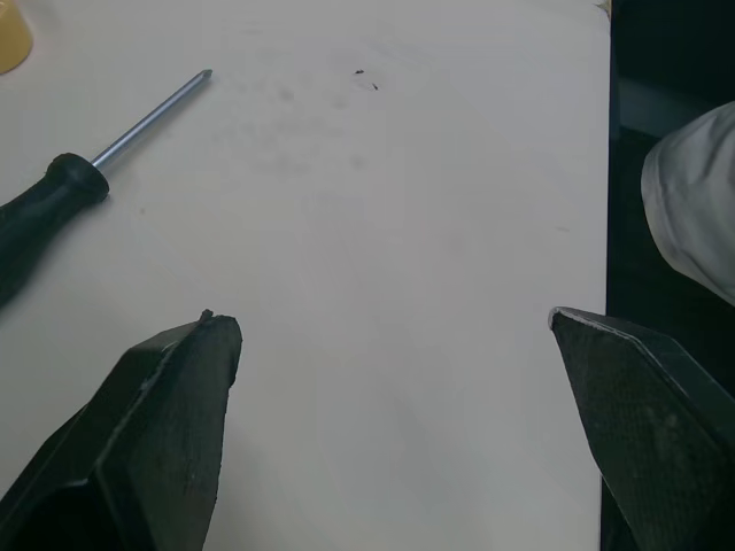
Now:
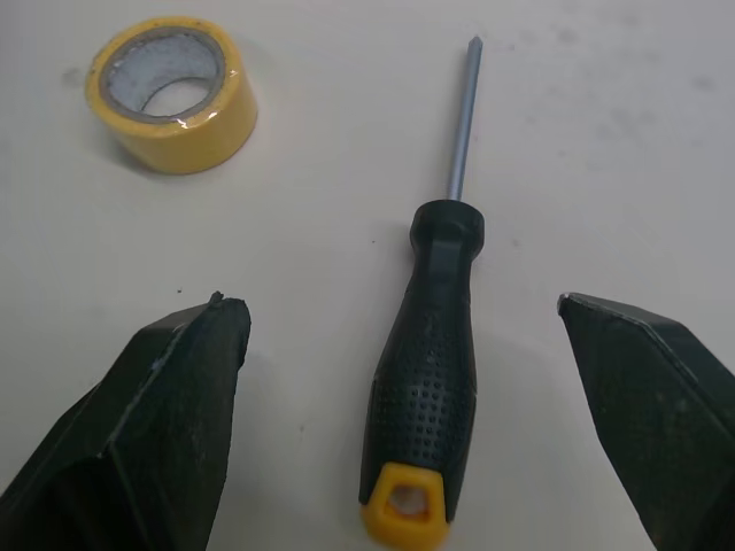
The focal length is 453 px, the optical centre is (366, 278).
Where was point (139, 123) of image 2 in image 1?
out of view
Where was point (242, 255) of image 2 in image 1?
out of view
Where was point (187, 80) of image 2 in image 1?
out of view
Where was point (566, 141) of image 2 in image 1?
[196, 159]
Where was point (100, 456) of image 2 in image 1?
on the gripper
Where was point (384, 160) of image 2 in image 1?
[57, 121]
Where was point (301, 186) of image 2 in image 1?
out of view
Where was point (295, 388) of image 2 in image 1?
out of view
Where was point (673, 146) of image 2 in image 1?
[270, 191]
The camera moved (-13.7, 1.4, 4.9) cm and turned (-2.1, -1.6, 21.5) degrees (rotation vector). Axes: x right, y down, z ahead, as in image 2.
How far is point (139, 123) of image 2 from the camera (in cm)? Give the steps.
Match in image 1: out of view, so can't triangulate
Depth ≈ 12.1 cm
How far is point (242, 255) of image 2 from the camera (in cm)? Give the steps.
Match in image 1: out of view, so can't triangulate
Depth ≈ 12.0 cm
